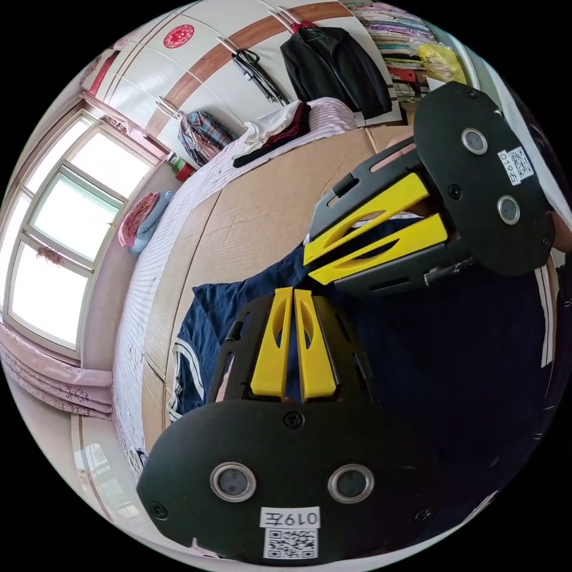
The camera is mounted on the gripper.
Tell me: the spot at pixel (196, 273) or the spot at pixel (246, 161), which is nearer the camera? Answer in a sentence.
It's the spot at pixel (196, 273).
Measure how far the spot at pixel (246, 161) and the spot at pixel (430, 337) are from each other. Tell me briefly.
Approximately 93.7 cm.
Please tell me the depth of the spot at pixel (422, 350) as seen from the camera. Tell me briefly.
Maybe 15.0 cm.
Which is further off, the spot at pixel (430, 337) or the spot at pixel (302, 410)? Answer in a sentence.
It would be the spot at pixel (430, 337).
